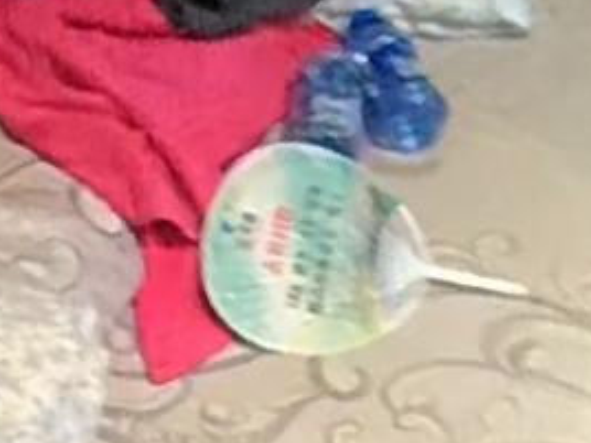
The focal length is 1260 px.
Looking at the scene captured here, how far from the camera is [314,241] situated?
3.828ft

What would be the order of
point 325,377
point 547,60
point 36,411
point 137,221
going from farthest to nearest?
point 547,60
point 137,221
point 325,377
point 36,411

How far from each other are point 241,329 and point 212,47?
14.12 inches

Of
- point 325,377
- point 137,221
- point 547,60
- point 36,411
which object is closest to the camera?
point 36,411

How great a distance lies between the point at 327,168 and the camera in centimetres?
121.3

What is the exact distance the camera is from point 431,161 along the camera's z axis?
1291 millimetres

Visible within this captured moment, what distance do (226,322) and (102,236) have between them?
0.14m

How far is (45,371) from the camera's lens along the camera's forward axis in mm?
882

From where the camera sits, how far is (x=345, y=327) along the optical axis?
111.7cm

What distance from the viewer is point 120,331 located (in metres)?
1.08

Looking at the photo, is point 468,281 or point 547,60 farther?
point 547,60

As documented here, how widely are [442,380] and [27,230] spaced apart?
0.38 m

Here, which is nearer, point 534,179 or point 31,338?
point 31,338

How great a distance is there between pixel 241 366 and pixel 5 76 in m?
0.39

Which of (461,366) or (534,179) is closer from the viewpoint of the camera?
(461,366)

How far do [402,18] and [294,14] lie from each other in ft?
0.40

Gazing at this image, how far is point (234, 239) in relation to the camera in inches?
45.22

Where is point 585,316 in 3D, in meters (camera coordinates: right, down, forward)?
(0.251, 0.084, 1.135)

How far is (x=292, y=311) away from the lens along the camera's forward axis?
1.11 meters

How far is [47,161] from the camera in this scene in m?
1.14

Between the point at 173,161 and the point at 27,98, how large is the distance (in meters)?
0.15

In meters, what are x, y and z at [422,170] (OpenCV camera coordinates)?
(0.123, -0.049, 1.271)

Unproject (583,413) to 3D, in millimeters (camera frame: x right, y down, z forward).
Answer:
(231, 156, 1047)
